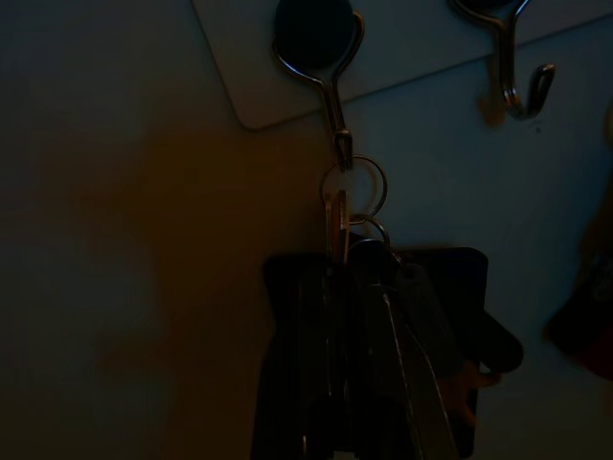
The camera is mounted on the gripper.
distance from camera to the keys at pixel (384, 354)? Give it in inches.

I'd estimate 2.7in.

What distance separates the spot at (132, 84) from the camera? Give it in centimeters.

Around 10.0cm.

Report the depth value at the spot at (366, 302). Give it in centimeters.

Close to 8.1cm.

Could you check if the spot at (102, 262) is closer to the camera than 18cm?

yes

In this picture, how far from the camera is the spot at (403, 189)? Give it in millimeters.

It's about 115mm away.

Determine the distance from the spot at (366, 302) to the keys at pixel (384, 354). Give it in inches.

They're about 0.5in apart.

